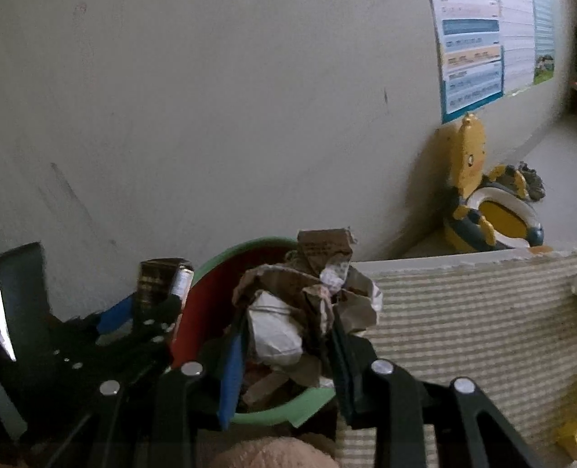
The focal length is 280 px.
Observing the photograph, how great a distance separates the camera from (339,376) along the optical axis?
79 millimetres

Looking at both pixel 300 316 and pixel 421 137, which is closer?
pixel 300 316

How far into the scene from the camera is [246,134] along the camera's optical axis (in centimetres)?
43.3

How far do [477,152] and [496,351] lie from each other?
618mm

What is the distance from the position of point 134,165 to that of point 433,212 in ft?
2.772

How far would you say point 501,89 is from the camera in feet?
2.106

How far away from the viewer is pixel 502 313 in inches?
9.38

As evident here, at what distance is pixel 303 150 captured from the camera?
0.499m

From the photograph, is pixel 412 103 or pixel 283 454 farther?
pixel 412 103

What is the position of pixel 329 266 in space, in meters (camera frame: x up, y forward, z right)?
(-0.016, 0.138, 0.021)

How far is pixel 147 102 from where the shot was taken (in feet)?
1.085

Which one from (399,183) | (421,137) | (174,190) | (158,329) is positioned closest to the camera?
(158,329)

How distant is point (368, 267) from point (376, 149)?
1.118 ft

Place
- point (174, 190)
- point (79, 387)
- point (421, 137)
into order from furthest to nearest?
1. point (421, 137)
2. point (174, 190)
3. point (79, 387)

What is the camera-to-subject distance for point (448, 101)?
1.894ft

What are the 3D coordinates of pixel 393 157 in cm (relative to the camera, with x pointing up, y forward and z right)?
(18.2, 60.8, 24.8)

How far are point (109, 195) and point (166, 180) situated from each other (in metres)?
0.099

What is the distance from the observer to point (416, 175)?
2.230ft

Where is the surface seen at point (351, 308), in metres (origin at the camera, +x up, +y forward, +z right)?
(-0.037, 0.132, 0.031)

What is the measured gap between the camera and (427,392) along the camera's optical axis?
6.6cm

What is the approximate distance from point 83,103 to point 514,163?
1.463m

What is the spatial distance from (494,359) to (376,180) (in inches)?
19.19
